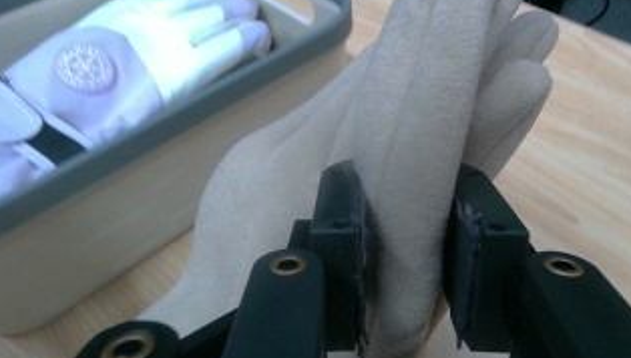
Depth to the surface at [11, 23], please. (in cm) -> ~31.3 cm
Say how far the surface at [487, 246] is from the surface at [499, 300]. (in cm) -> ~1.1 cm
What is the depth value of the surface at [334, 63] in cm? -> ~25.8 cm
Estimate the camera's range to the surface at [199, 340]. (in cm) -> ~6.9 cm
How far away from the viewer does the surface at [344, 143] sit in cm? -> ~11.0 cm
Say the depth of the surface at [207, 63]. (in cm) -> ~28.0 cm
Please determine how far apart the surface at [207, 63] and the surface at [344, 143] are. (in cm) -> ~19.6 cm
